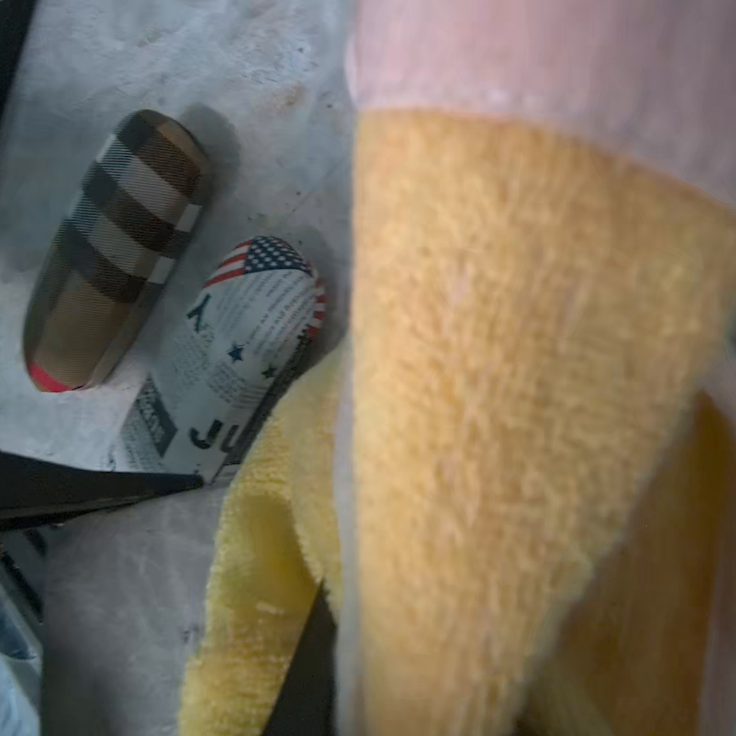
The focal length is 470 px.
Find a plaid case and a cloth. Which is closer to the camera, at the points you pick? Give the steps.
Plaid case: at (122, 238), depth ≈ 24.6 cm
Cloth: at (591, 89), depth ≈ 5.0 cm
Comparison: 5.0 < 24.6
Closer: cloth
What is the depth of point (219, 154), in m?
0.27
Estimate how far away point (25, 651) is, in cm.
29.4
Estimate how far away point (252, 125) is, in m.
0.26
